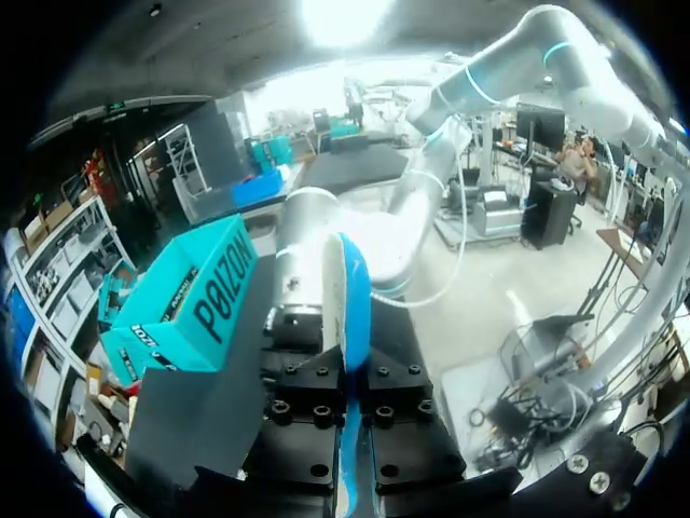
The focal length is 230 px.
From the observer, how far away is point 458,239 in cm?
171.7

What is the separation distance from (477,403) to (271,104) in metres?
6.824

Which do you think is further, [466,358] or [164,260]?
[466,358]

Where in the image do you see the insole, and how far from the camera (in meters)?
(355, 309), 0.096 meters

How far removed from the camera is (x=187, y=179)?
302.1cm

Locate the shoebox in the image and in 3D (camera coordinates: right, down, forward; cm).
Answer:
(190, 301), at (-29.0, 6.3, 33.0)

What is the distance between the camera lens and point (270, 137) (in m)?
1.587

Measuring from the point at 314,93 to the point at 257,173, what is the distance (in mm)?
4716

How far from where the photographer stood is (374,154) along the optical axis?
5.263 ft

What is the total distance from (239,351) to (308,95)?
20.540 feet

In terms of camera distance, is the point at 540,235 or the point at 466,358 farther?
the point at 540,235

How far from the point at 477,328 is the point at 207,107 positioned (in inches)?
91.74

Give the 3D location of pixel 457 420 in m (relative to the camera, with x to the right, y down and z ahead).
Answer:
(0.444, 0.648, 0.722)

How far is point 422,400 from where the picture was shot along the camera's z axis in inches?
2.93

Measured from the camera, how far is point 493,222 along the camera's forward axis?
1.575 m

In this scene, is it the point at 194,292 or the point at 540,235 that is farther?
the point at 540,235

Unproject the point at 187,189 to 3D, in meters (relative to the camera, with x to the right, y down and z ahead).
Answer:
(-2.935, -1.365, 3.098)

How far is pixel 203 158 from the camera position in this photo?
4.391 feet

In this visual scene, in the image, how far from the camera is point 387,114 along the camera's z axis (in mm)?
3840
